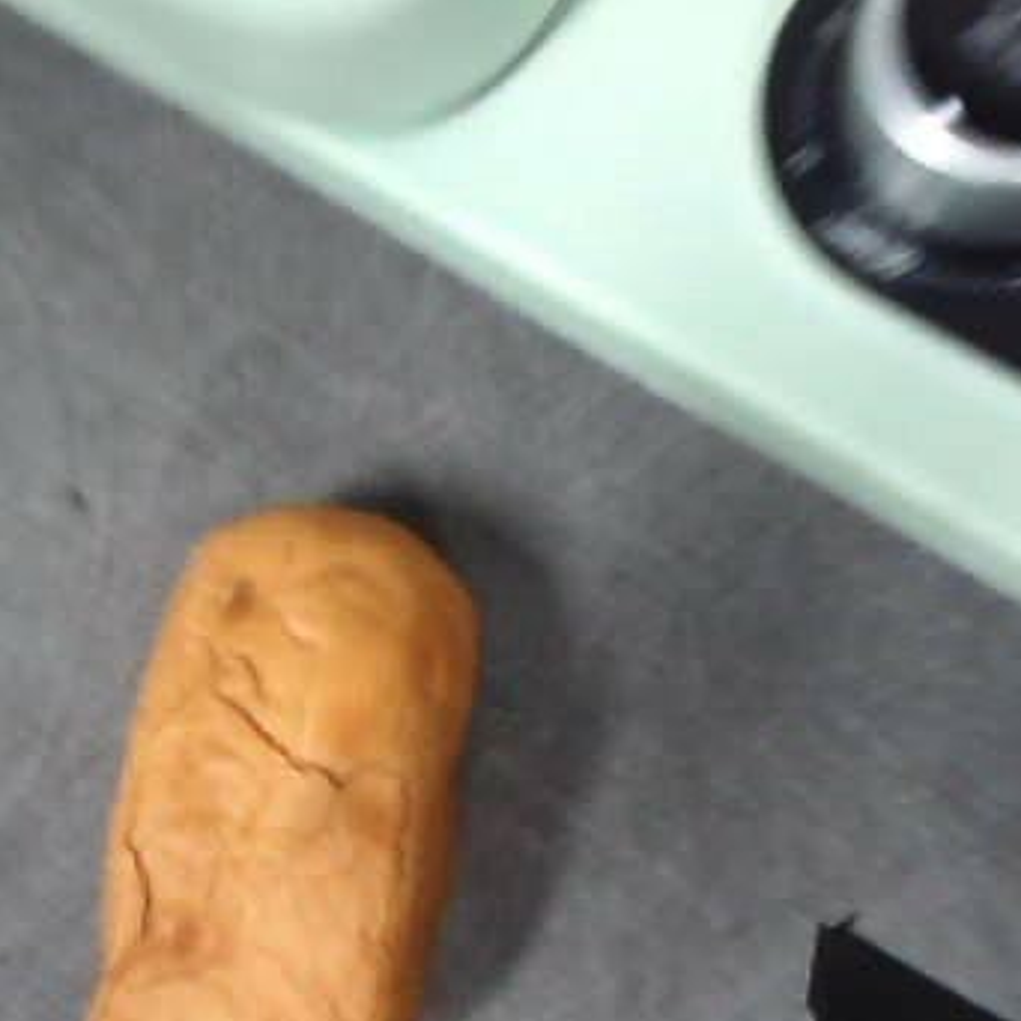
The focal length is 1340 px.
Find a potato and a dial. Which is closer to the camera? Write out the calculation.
Potato: at (285, 816), depth ≈ 17.7 cm
Dial: at (1007, 64), depth ≈ 13.7 cm
Comparison: 13.7 < 17.7
Closer: dial
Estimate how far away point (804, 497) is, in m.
0.210
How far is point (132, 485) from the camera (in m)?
0.235
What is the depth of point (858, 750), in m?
0.206
